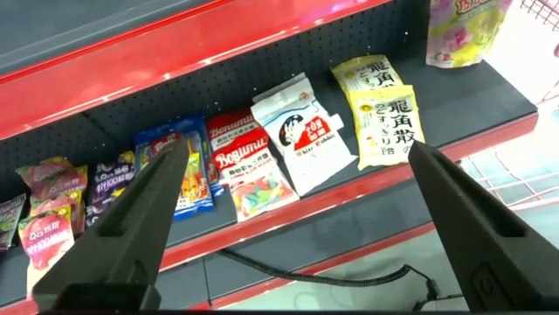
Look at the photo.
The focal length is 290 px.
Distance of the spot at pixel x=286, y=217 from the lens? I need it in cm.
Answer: 57.6 cm
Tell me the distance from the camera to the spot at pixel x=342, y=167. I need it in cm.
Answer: 57.2 cm
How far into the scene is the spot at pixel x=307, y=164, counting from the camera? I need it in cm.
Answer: 57.1 cm
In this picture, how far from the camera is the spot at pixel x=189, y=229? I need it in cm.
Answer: 56.8 cm
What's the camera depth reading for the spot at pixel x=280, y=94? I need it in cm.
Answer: 61.9 cm
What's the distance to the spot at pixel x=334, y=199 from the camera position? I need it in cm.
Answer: 58.1 cm
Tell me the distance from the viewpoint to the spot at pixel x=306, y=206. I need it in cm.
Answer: 57.3 cm
